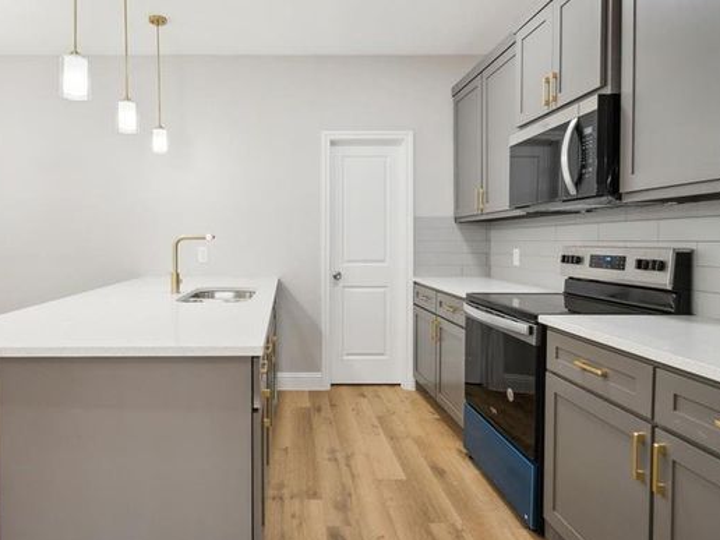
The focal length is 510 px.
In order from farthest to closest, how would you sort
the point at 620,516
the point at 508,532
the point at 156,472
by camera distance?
the point at 508,532
the point at 620,516
the point at 156,472

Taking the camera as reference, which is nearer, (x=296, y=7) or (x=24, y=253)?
(x=296, y=7)

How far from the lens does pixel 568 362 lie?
6.48 ft

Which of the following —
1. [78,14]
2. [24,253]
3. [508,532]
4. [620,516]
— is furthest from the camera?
[24,253]

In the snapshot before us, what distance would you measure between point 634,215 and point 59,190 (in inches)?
151

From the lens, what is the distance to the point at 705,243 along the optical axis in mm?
2241

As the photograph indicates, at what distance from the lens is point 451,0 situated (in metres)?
3.15

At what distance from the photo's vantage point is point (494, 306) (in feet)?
8.18

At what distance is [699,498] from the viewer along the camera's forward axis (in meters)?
1.41

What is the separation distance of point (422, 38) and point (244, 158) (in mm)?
1567

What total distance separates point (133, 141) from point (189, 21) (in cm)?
109

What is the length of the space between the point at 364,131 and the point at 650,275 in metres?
2.31

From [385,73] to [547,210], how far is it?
1879 millimetres

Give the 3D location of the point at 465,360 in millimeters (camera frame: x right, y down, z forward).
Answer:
(560, 498, 2965)

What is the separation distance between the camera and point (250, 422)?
4.80 feet

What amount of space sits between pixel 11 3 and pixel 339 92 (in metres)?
2.31

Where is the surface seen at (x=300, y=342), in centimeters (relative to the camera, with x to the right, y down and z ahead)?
(-49, 57, 402)

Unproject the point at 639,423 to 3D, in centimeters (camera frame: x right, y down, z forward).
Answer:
(78, 43, 160)

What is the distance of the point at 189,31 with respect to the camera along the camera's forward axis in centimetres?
332

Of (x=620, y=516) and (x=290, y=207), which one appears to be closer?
(x=620, y=516)

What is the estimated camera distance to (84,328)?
1.52m

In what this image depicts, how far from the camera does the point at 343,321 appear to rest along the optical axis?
13.6 feet

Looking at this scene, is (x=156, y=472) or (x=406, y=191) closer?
(x=156, y=472)
